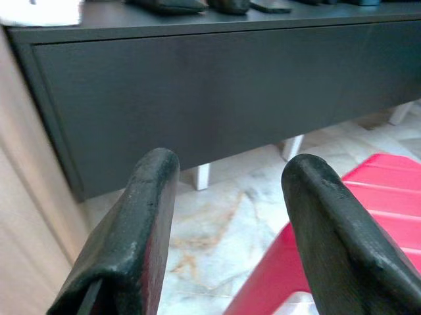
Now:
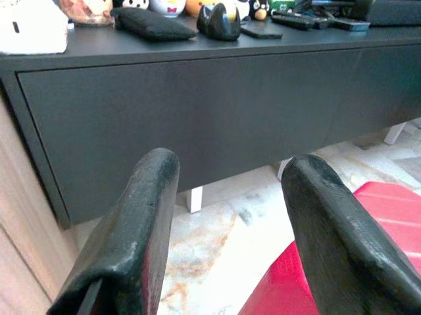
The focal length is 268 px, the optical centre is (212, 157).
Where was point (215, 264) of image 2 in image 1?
[222, 238]
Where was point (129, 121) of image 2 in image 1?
[141, 96]
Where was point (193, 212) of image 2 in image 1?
[199, 189]
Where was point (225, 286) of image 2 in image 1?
[232, 258]
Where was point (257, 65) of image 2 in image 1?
[266, 40]
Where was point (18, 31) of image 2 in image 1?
[33, 4]
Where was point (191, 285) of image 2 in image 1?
[200, 258]
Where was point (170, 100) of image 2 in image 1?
[180, 75]
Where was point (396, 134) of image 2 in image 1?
[401, 115]
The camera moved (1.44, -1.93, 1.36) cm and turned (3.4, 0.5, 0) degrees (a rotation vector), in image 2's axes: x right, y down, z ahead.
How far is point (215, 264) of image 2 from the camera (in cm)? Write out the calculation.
Match in image 1: (222, 238)
Lens distortion: small
With the camera's turn undone = (222, 238) rotated by (-3.4, -0.5, 0) degrees = (220, 256)
Disparity in y = 256 - 264 = -8 px, too small to triangulate
Estimated depth ≈ 78.3 cm
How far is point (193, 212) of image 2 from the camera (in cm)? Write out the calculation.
Match in image 1: (199, 189)
Lens distortion: small
With the camera's turn undone = (199, 189) rotated by (-3.4, -0.5, 0) degrees = (197, 205)
Disparity in y = 205 - 212 = -7 px, too small to triangulate
Estimated depth ≈ 92.2 cm
